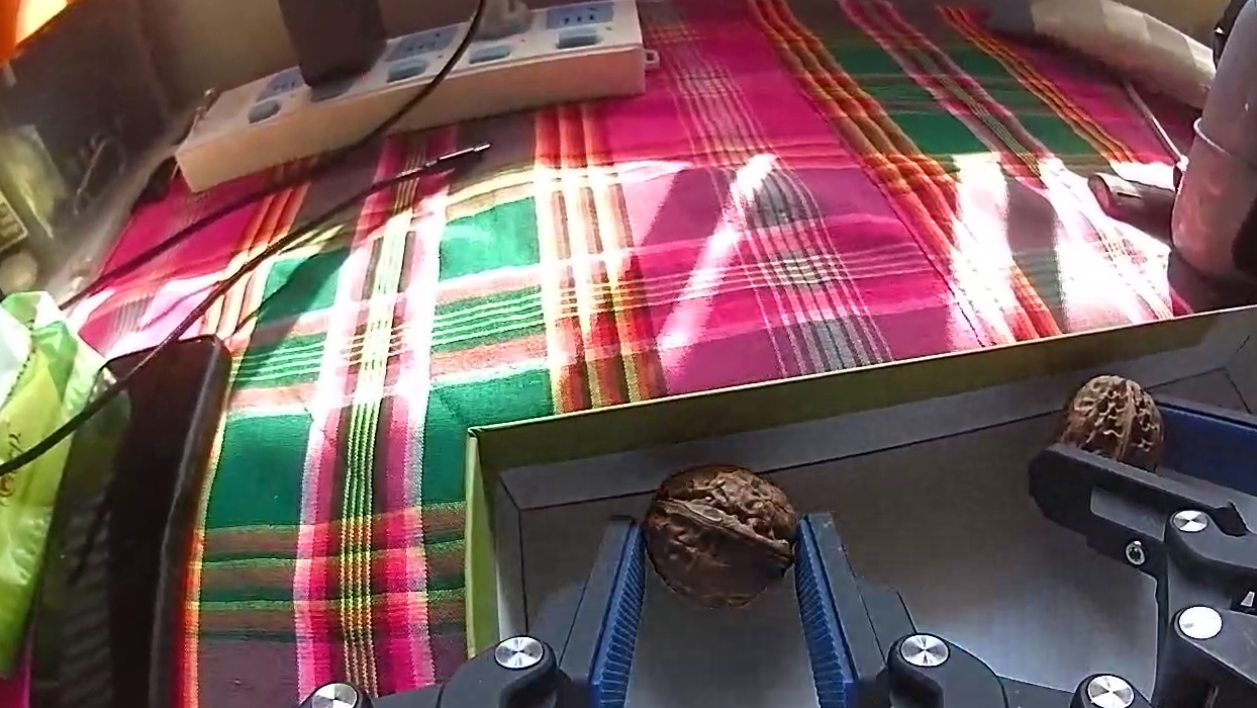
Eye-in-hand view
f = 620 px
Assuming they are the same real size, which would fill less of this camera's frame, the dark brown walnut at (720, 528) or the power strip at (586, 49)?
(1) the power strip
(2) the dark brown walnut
(1)
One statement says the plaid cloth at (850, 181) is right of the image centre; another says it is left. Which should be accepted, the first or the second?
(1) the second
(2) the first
(2)
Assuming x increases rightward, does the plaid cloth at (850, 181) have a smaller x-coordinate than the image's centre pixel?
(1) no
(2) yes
(1)
